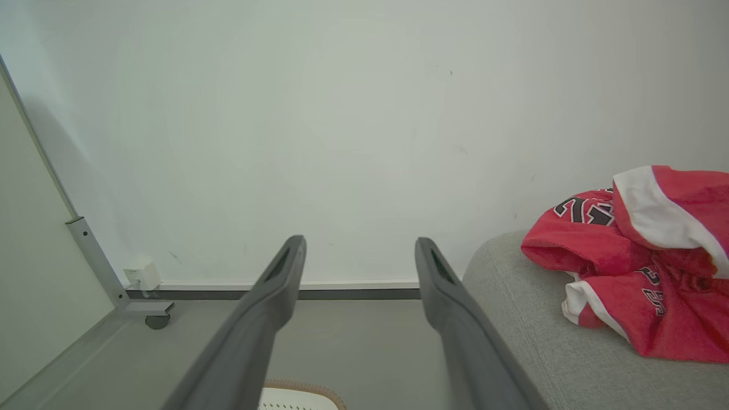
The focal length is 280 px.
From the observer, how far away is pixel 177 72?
64.6 centimetres

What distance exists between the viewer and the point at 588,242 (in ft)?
0.876

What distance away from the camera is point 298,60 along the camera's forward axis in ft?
1.956

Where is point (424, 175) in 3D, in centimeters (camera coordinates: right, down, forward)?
(14.6, -12.7, 66.3)

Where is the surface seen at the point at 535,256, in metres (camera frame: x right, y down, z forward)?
(0.207, 0.034, 0.331)

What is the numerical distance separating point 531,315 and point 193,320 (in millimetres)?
946

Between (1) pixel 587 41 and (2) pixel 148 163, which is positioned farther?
(2) pixel 148 163

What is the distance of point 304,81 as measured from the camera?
61.4 cm

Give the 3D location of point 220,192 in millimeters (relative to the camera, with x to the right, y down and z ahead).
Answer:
(-397, -101, 770)

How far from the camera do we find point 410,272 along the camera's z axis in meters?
0.793

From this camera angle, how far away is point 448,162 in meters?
0.642

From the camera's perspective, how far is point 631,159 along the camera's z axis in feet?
1.887

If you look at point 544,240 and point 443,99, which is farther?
point 443,99

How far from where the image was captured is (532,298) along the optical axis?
1.061 ft

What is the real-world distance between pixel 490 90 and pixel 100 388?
1174mm

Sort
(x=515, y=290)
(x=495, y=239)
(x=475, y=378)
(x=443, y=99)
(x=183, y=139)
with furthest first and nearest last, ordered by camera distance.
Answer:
(x=183, y=139) → (x=443, y=99) → (x=495, y=239) → (x=515, y=290) → (x=475, y=378)

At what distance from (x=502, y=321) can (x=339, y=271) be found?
54.9cm

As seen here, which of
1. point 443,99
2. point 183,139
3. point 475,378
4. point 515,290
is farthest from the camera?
point 183,139

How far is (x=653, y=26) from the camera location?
47.0cm

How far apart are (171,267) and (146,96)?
533mm

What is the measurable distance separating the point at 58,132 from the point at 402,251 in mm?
1064

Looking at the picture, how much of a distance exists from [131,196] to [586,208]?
109.2 cm
